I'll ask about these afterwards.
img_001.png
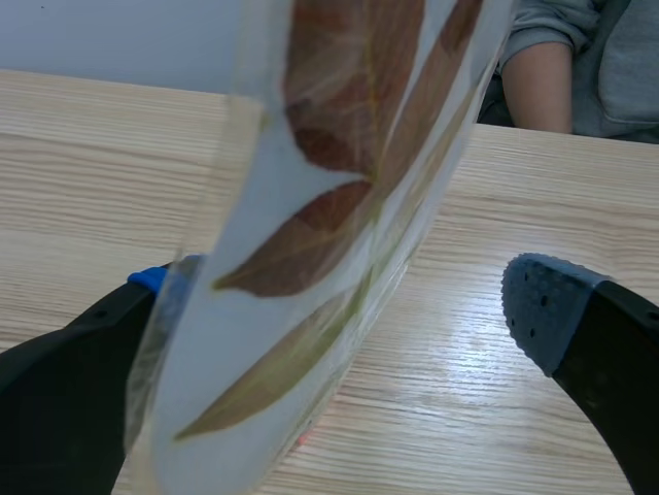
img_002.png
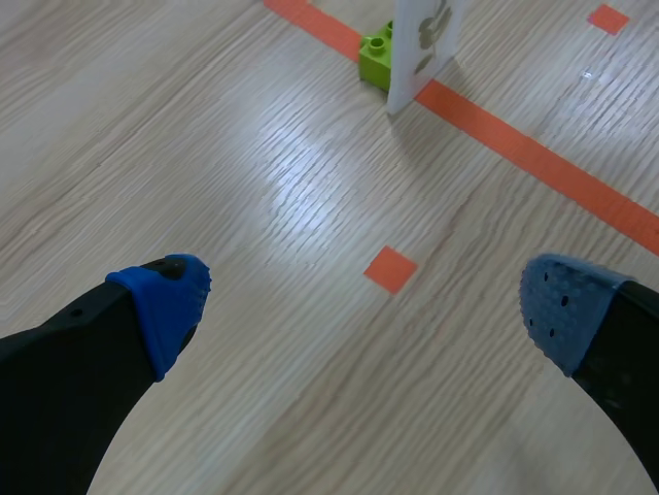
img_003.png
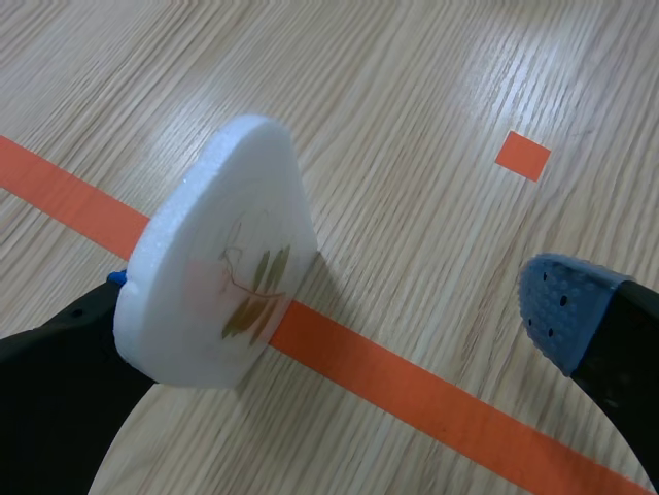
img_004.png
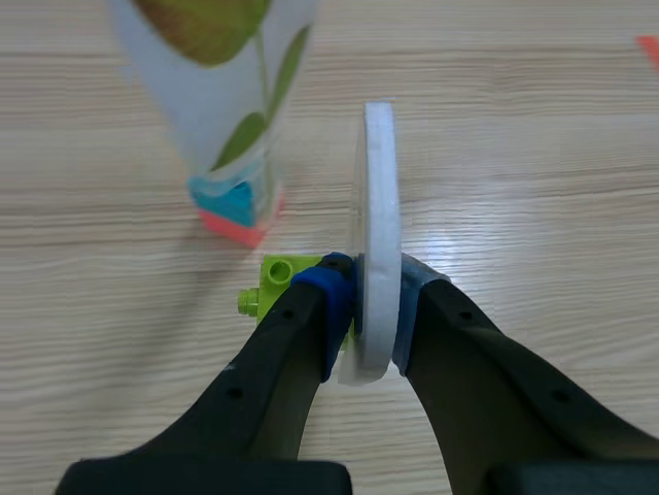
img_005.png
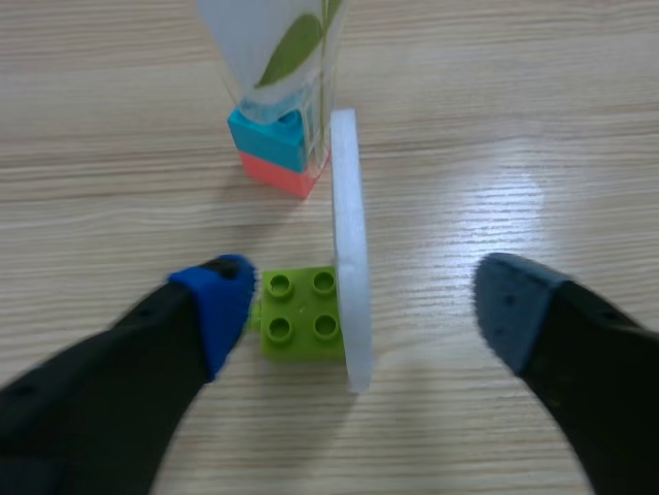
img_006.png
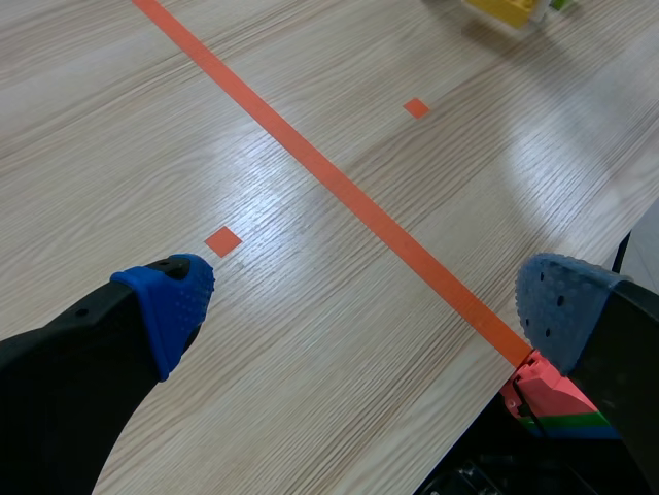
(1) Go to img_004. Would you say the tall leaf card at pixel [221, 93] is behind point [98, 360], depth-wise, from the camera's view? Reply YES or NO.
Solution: NO
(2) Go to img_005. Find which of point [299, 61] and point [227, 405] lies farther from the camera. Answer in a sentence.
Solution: The more distant is point [227, 405].
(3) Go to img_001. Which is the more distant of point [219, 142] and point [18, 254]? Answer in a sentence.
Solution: Point [219, 142] is further away.
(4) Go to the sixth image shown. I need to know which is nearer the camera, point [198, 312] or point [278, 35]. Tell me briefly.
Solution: Closer: point [198, 312]
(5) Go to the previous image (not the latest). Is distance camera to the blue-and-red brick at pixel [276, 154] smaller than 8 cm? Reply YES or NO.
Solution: NO
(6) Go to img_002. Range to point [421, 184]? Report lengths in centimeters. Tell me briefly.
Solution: Roughly 21.8 cm from the viewpoint.
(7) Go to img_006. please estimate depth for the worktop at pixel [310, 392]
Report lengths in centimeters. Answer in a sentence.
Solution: Its depth is about 25.9 cm.
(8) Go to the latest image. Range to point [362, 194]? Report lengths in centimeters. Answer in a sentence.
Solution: Point [362, 194] sits about 32.4 cm away.
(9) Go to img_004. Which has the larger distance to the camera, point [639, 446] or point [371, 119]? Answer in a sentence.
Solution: That's point [371, 119].
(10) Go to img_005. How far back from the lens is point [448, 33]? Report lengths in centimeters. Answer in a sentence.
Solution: Its depth is about 23.1 cm.
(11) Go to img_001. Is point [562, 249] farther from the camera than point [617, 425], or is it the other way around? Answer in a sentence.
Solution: Point [562, 249] is more distant.
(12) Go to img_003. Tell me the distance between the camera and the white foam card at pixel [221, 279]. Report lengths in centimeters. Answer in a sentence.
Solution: I'd estimate 9.1 cm.
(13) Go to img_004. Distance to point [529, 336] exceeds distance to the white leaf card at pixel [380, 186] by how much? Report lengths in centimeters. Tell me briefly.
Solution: by 8.7 cm
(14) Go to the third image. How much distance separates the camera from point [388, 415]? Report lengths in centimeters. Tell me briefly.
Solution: 14.7 cm or so.
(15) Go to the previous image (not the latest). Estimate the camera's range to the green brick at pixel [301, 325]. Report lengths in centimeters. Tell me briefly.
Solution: 14.3 cm or so.
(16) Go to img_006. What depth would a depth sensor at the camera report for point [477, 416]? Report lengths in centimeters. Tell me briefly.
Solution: Approximately 26.1 cm.
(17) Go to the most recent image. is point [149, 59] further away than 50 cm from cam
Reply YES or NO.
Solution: NO
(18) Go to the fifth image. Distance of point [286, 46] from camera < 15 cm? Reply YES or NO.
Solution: YES
